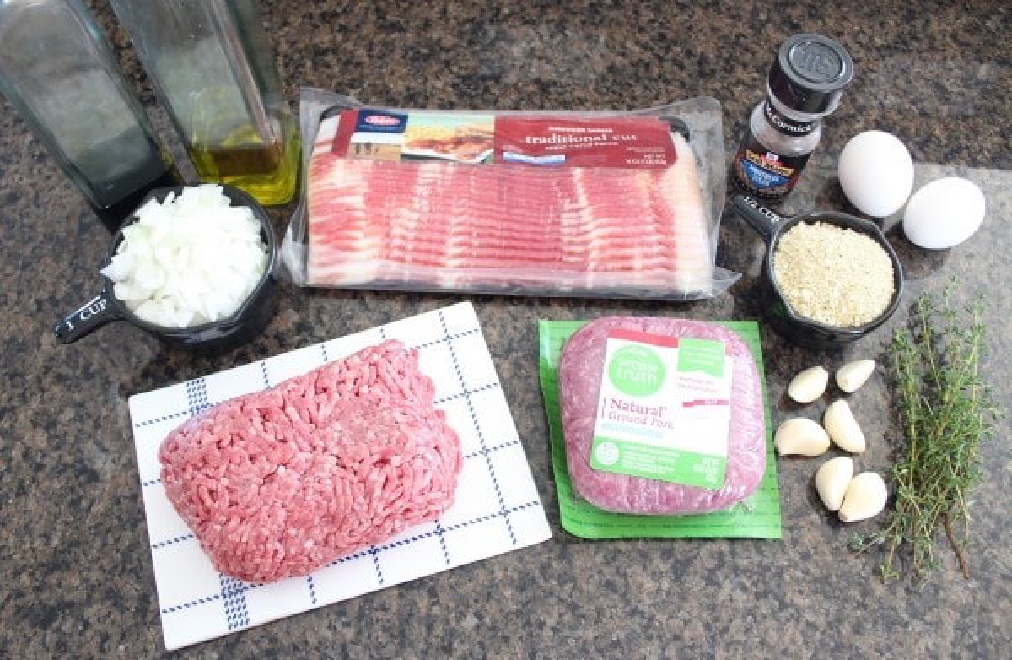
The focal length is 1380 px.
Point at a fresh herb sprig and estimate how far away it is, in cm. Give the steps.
Location: (935, 436)
Edges: (918, 578), (952, 284)
Apparent size = sqrt((952 - 918)**2 + (578 - 284)**2) = 296 px
Real size ~ 18.0 cm
Depth = focal length * real size / apparent size = 1380 * 18.0 / 296 = 83.9 cm
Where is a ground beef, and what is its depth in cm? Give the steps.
Location: (314, 466)
Edges: (179, 513), (446, 422)
Apparent size = sqrt((446 - 179)**2 + (513 - 422)**2) = 282 px
Real size ~ 16.1 cm
Depth = focal length * real size / apparent size = 1380 * 16.1 / 282 = 78.8 cm
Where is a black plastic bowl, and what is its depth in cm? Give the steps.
Location: (193, 335)
Edges: (53, 330), (274, 275)
Apparent size = sqrt((274 - 53)**2 + (330 - 275)**2) = 228 px
Real size ~ 13.8 cm
Depth = focal length * real size / apparent size = 1380 * 13.8 / 228 = 83.5 cm
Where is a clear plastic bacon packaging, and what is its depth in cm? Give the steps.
Location: (508, 200)
Edges: (302, 196), (721, 203)
Apparent size = sqrt((721 - 302)**2 + (203 - 196)**2) = 419 px
Real size ~ 27.7 cm
Depth = focal length * real size / apparent size = 1380 * 27.7 / 419 = 91.2 cm
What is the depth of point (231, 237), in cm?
84.9
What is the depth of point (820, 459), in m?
0.860
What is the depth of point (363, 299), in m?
0.908
